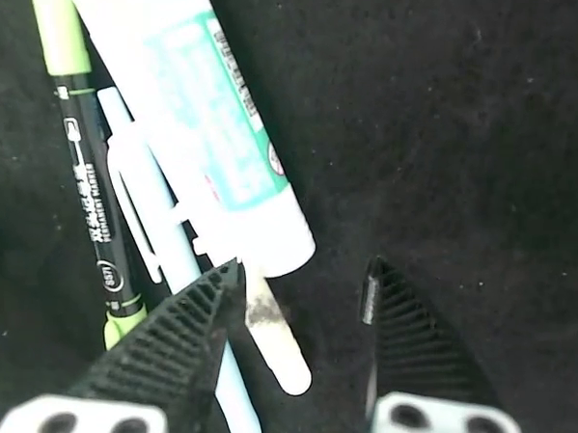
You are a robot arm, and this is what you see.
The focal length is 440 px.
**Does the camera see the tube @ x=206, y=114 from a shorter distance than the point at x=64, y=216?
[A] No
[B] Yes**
B

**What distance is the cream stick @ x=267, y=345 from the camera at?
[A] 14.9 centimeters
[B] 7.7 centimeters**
A

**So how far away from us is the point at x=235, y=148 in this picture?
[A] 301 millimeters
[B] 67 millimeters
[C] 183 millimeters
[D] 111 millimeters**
D

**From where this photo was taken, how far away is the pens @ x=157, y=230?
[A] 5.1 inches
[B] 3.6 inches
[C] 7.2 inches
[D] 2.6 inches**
A

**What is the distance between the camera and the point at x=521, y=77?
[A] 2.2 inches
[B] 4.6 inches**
B

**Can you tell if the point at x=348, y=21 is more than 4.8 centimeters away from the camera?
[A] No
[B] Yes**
B

